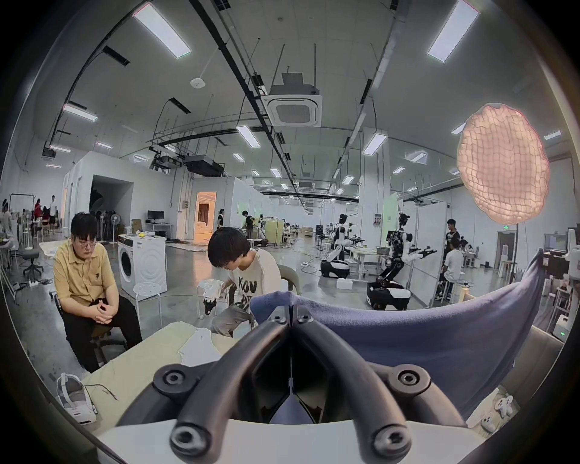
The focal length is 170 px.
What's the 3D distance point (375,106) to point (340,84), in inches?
About 54.5 in.
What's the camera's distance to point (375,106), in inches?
About 154.6 in.
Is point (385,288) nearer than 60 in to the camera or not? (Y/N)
N.
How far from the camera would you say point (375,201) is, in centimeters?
About 545.9 cm.
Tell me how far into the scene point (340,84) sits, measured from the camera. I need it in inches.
About 133.1 in.
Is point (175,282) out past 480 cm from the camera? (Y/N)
N.
